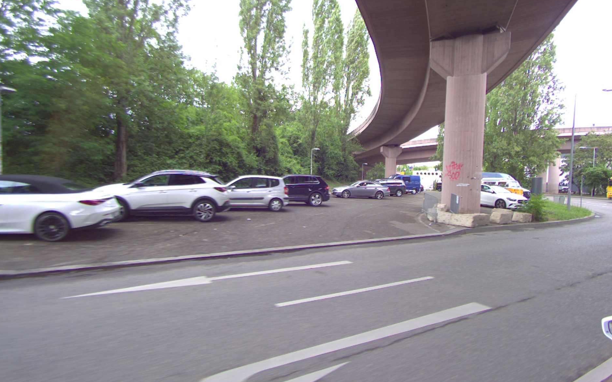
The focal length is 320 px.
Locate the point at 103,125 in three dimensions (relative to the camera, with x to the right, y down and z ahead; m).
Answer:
(-15.19, -4.68, 24.08)

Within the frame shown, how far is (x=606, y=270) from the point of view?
6.29 m

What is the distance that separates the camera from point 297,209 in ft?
47.2

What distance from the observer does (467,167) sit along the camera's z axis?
17.2 meters

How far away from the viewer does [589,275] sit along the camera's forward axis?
5.85 meters

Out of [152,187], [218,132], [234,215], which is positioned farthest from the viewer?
[218,132]

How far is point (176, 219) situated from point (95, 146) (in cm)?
1024

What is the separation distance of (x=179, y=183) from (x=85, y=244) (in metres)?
3.51

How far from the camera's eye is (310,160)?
38.2 m

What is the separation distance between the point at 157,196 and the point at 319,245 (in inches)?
217

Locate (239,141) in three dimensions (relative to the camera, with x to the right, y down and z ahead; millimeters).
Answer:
(-5135, -3691, 24820)

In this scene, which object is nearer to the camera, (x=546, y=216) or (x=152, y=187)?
(x=152, y=187)

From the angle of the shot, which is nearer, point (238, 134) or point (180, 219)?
point (180, 219)

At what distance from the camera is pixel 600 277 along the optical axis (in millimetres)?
5785

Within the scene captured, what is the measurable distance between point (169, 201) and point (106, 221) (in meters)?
2.49

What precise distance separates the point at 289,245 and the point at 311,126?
1195 inches

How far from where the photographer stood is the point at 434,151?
72.0 m

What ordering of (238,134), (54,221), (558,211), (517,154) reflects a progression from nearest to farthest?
(54,221), (558,211), (238,134), (517,154)

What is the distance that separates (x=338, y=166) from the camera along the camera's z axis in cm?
4635

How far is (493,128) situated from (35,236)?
5492cm

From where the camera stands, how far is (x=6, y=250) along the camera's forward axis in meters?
6.32

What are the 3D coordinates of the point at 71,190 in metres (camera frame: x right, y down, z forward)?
(-5.59, -0.01, 7.66)

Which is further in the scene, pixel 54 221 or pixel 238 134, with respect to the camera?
pixel 238 134
